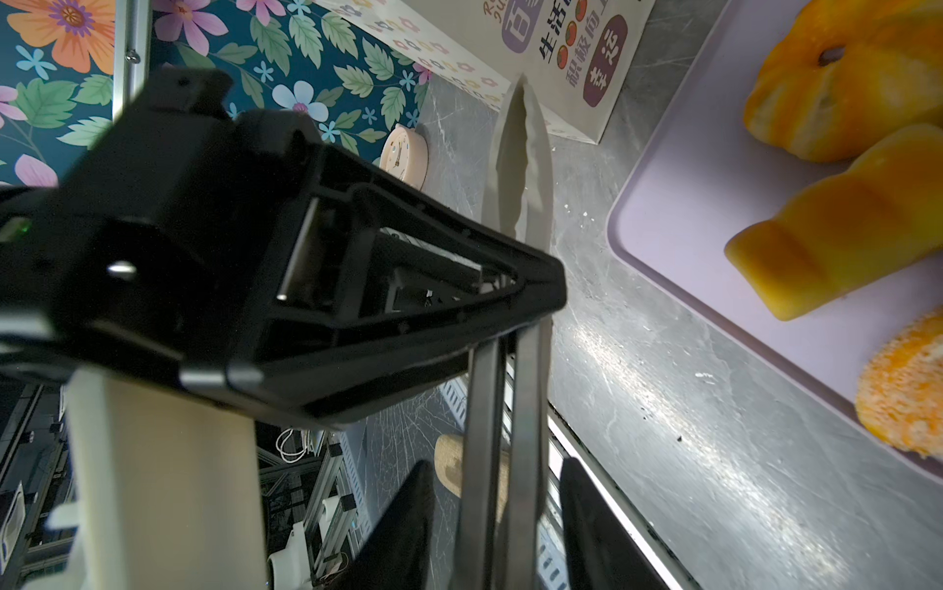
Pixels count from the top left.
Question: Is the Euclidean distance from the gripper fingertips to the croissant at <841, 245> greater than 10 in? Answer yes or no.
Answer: No.

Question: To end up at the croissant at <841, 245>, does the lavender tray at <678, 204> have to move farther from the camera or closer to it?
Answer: Closer.

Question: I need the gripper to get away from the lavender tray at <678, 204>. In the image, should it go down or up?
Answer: Down.

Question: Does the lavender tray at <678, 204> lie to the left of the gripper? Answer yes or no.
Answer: No.

